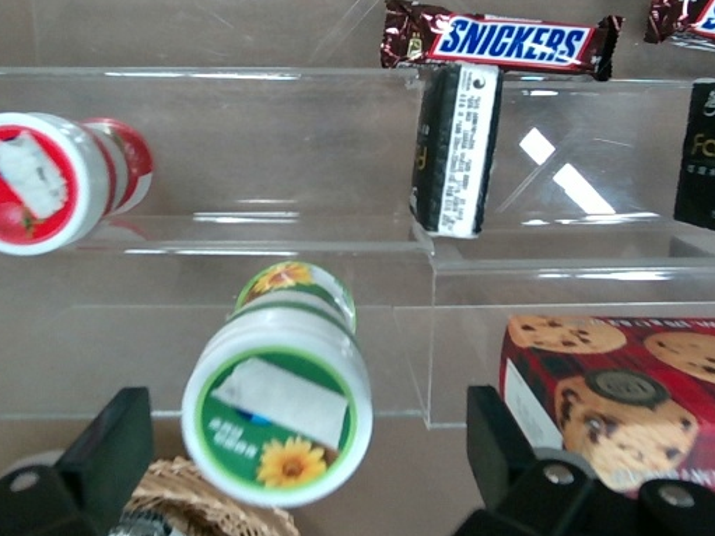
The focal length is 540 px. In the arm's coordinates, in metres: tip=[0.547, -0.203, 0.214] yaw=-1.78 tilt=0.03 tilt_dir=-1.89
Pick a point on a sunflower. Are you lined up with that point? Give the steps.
Sunflower: pixel (293, 463)
Going straight down, the gripper lands at: (311, 393)
Gap right in the picture ≈ -0.006 m
Gap up in the picture ≈ -0.021 m
Picture right, in the arm's axes = (cos(yaw), sin(yaw)) = (cos(-1.78), sin(-1.78)) = (-0.208, -0.978)
Picture up, in the arm's axes = (-sin(yaw), cos(yaw)) = (0.978, -0.208)
Move = gap right × picture right + gap up × picture up = -0.006 × (-0.208, -0.978) + (-0.021) × (0.978, -0.208) = (-0.019, 0.010) m
New position = tip + move = (0.547, -0.203) + (-0.019, 0.010) = (0.528, -0.193) m
Length of the move = √((-0.019)² + 0.010²) = 0.021 m
Lined up (within 0.02 m)? 0.021 ≥ 0.02, so no
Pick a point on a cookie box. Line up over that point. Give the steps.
Cookie box: pixel (647, 410)
Going straight down, the gripper lands at: (311, 393)
Gap right in the picture ≈ 0.101 m
Gap up in the picture ≈ -0.012 m
Picture right, in the arm's axes = (cos(yaw), sin(yaw)) = (cos(-1.78), sin(-1.78)) = (-0.208, -0.978)
Picture up, in the arm's axes = (-sin(yaw), cos(yaw)) = (0.978, -0.208)
Move = gap right × picture right + gap up × picture up = 0.101 × (-0.208, -0.978) + (-0.012) × (0.978, -0.208) = (-0.033, -0.096) m
New position = tip + move = (0.547, -0.203) + (-0.033, -0.096) = (0.514, -0.299) m
Length of the move = √((-0.033)² + (-0.096)²) = 0.102 m
Lined up before moving (within 0.02 m)? 0.102 ≥ 0.02, so no
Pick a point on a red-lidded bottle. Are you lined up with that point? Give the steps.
Red-lidded bottle: pixel (31, 182)
Going straight down, the gripper lands at: (311, 393)
Gap right in the picture ≈ -0.105 m
Gap up in the picture ≈ 0.058 m
Picture right, in the arm's axes = (cos(yaw), sin(yaw)) = (cos(-1.78), sin(-1.78)) = (-0.208, -0.978)
Picture up, in the arm's axes = (-sin(yaw), cos(yaw)) = (0.978, -0.208)
Move = gap right × picture right + gap up × picture up = -0.105 × (-0.208, -0.978) + 0.058 × (0.978, -0.208) = (0.079, 0.091) m
New position = tip + move = (0.547, -0.203) + (0.079, 0.091) = (0.626, -0.112) m
Length of the move = √(0.079² + 0.091²) = 0.121 m
Lined up (within 0.02 m)? 0.121 ≥ 0.02, so no
